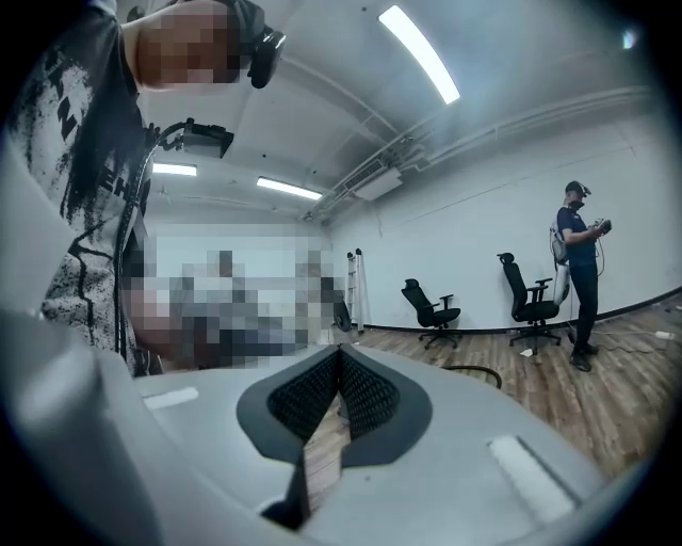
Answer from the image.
What's the camera depth reading for the surface at (388, 348), in metres?
2.28
What's the camera depth reading for the surface at (465, 199), in metres?
2.02
What's the camera depth reading for the surface at (442, 279), in metres?
2.38
What's the camera depth reading for the surface at (466, 288), in metres?
2.08
What's the camera depth reading for the surface at (390, 312), in metres?
3.17
What's the camera depth reading for the surface at (426, 283), in metres?
2.59
